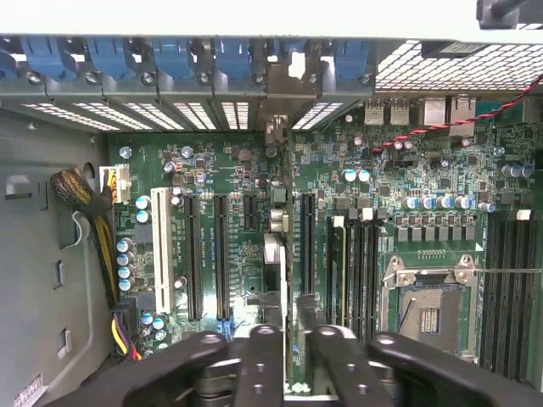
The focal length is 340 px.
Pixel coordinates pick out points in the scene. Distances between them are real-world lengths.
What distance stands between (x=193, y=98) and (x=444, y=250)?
21.5cm

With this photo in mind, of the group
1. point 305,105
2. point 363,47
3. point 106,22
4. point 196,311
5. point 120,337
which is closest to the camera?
point 106,22

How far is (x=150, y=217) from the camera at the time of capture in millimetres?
229

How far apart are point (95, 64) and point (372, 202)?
192 millimetres

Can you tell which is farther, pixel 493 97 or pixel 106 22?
pixel 493 97

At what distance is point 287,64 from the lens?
126 millimetres

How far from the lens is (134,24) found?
8.2 centimetres

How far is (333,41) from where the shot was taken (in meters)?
0.11

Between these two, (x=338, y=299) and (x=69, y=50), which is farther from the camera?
(x=338, y=299)

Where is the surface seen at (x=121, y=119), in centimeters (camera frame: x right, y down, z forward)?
(-8.0, -4.7, 17.9)

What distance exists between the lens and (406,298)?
0.25 meters

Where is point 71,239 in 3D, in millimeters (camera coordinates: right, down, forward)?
(-112, 18, 187)

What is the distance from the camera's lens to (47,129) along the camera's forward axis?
167 millimetres

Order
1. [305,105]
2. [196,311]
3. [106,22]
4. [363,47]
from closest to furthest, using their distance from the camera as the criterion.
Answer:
[106,22], [363,47], [305,105], [196,311]

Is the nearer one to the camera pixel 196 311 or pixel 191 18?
pixel 191 18

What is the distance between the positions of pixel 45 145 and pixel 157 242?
0.287 ft

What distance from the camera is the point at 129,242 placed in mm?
231

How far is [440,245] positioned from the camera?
0.25 meters

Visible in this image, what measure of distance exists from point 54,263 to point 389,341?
0.549ft

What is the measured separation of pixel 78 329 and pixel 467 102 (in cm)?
27.9

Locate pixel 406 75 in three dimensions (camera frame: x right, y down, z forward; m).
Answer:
(0.071, -0.069, 0.173)

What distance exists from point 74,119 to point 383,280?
0.22 metres

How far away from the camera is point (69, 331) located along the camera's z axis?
18.6cm
